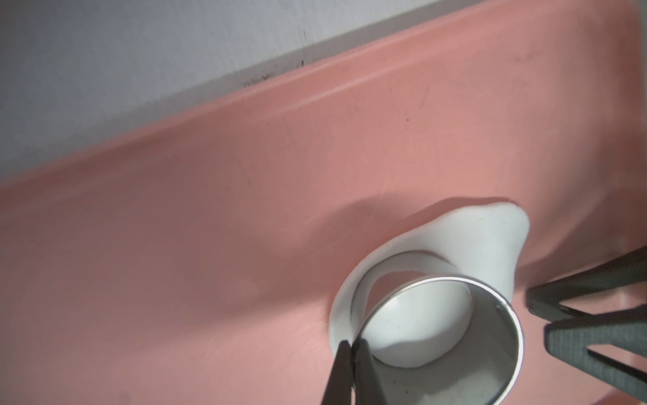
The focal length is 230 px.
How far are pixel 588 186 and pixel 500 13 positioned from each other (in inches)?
4.15

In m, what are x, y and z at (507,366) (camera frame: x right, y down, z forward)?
(0.077, 0.065, 0.102)

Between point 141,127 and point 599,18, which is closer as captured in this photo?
point 141,127

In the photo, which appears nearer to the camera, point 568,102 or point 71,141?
point 71,141

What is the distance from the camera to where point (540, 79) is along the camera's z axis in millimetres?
119

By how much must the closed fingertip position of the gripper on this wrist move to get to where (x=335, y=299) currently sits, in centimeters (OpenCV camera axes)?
(0.0, -0.5, 3.0)

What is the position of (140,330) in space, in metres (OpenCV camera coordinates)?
(-0.097, 0.055, 0.112)

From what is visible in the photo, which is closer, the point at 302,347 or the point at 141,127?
the point at 141,127

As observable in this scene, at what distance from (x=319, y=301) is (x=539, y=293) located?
0.132 m

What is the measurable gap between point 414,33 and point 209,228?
0.429ft

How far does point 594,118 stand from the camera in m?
0.127

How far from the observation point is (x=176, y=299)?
0.113 metres

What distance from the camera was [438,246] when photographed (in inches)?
4.73

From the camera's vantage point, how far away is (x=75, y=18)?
8.9 cm

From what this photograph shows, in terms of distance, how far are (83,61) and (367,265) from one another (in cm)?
15.0

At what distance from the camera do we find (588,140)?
12.8 centimetres

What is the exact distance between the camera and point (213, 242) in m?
0.111

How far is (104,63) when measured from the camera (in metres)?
0.093

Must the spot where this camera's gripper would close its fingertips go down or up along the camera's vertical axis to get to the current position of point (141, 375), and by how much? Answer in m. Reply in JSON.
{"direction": "down", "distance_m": 0.028}

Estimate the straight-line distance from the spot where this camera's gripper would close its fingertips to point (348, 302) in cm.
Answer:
3.2

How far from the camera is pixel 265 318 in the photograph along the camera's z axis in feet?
0.399

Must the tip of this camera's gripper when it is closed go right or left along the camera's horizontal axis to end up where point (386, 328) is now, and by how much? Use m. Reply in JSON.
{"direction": "right", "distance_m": 0.026}

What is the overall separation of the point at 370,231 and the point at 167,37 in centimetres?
12.1

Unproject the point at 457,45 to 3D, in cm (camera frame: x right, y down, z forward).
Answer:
(5.9, -7.6, 11.1)
